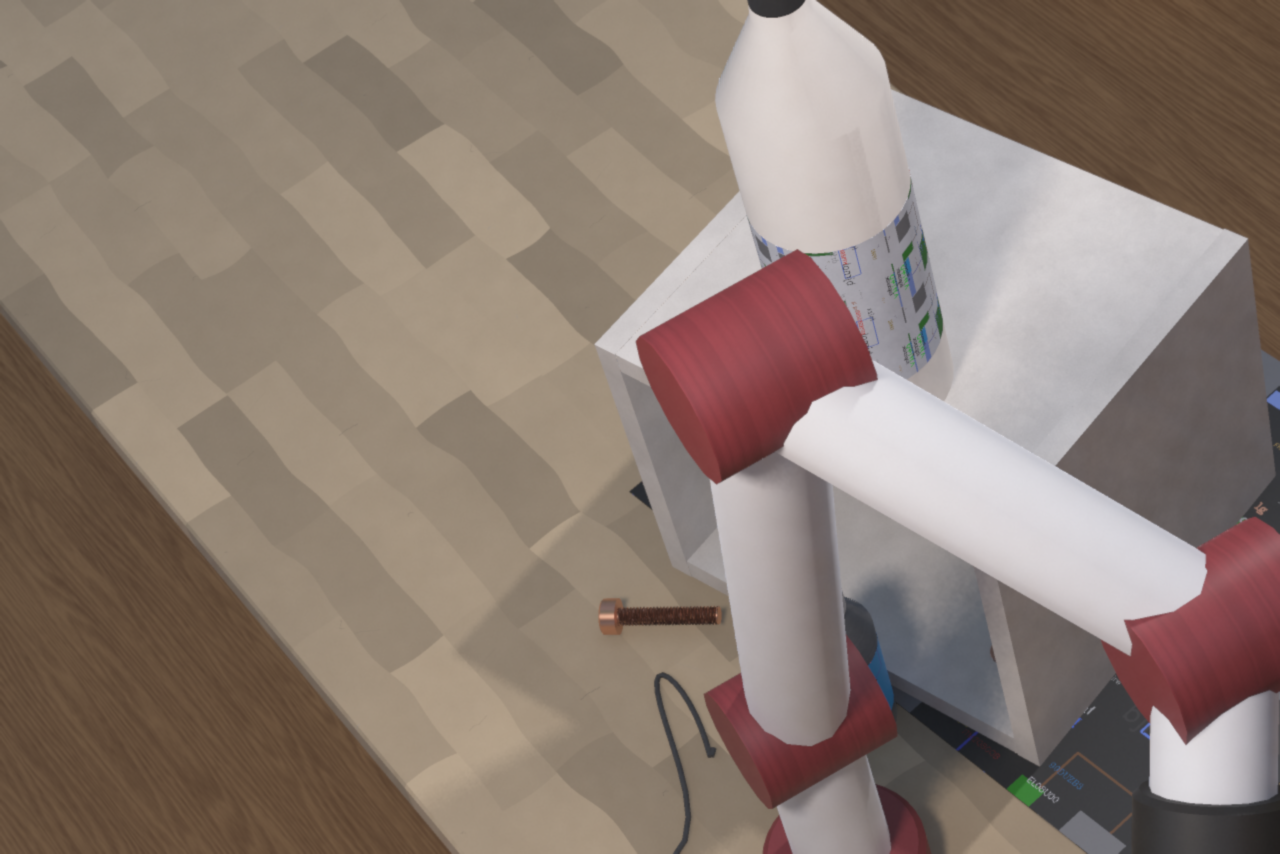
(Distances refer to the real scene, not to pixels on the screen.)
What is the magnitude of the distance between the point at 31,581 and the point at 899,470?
177.5cm

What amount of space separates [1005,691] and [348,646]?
444 mm

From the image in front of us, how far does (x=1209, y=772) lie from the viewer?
1.430 m

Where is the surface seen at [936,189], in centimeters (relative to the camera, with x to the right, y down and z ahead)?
(17.2, -13.8, 193.7)

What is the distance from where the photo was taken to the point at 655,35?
239.1 centimetres

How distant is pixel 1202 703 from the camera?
141.5 cm

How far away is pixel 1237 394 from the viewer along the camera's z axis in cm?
193.3

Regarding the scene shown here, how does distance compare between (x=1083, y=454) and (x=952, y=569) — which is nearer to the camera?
(x=1083, y=454)

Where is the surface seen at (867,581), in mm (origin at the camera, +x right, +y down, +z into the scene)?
(138, 94, 2020)

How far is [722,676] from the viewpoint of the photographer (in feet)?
6.626

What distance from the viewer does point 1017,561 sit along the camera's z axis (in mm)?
1415

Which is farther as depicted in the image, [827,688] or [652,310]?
[652,310]

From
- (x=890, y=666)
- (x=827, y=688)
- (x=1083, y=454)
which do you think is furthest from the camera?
(x=890, y=666)

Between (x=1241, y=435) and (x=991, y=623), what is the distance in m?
0.229

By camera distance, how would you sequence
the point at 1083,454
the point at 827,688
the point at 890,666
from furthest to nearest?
the point at 890,666 > the point at 1083,454 > the point at 827,688

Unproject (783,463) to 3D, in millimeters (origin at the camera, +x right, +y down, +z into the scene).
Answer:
(62, 16, 1444)

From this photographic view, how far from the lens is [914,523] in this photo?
55.86 inches

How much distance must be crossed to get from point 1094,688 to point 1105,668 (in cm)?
1.3

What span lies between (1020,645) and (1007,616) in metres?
0.034

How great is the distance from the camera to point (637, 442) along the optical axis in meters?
1.978

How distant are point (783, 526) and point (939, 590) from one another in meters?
0.520

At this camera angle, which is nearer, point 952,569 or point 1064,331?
point 1064,331

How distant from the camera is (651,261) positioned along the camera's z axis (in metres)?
2.251
